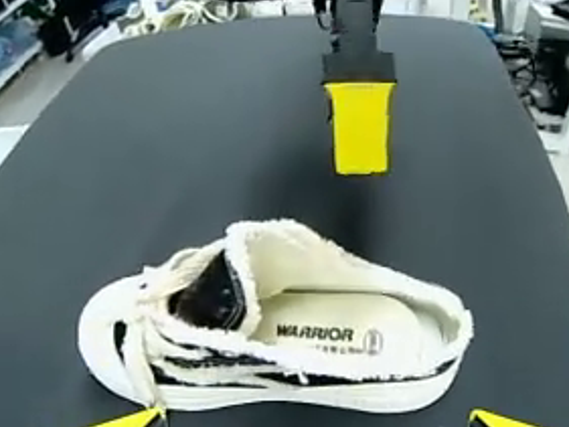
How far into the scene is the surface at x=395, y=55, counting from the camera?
About 534 millimetres from the camera.

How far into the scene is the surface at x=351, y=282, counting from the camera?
About 259 millimetres from the camera.

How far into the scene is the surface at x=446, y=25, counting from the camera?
About 594 millimetres from the camera.

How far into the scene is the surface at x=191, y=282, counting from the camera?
About 231 millimetres from the camera.

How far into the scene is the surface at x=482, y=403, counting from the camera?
About 236 millimetres from the camera.

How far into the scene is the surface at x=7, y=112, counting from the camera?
About 2437 millimetres from the camera.

